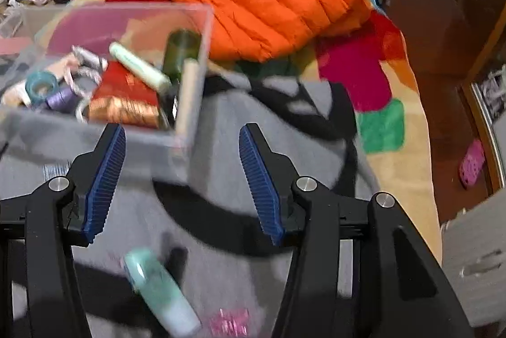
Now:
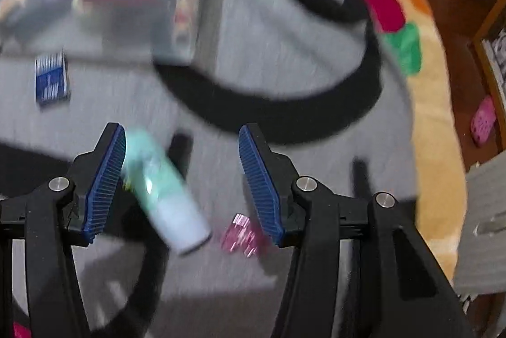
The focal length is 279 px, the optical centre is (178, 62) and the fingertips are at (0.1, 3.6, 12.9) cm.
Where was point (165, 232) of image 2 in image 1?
[165, 323]
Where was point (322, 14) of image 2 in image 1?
[308, 131]
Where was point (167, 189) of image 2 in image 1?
[167, 291]
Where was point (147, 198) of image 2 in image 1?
[151, 298]
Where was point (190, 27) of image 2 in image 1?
[185, 151]
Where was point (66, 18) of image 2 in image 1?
[71, 126]
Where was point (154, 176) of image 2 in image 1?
[156, 283]
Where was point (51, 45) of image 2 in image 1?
[57, 153]
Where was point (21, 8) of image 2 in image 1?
[25, 109]
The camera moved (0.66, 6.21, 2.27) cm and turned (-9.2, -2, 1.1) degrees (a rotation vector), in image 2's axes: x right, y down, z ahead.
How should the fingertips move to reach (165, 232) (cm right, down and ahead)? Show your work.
Match in image 1: (165, 323)
Lens distortion: too large to triangulate
Estimated depth ≈ 11.7 cm
Right of the camera ≈ -0.7 cm
Down from the camera ≈ 8.3 cm
From the fingertips = (right, down, depth) - fingertips = (-0.7, 8.3, 11.7) - (0.1, 3.6, 12.9) = (-0.8, 4.7, -1.2) cm
If I closed now, would that point be between the fingertips? no
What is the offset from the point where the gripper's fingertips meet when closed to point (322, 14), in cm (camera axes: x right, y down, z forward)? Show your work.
Match in image 1: (308, 131)
Lens distortion: too large to triangulate
Estimated depth ≈ 20.3 cm
Right of the camera ≈ 11.7 cm
Down from the camera ≈ -3.9 cm
From the fingertips = (right, down, depth) - fingertips = (11.7, -3.9, 20.3) - (0.1, 3.6, 12.9) = (11.6, -7.5, 7.4) cm
If I closed now, would that point be between the fingertips? no
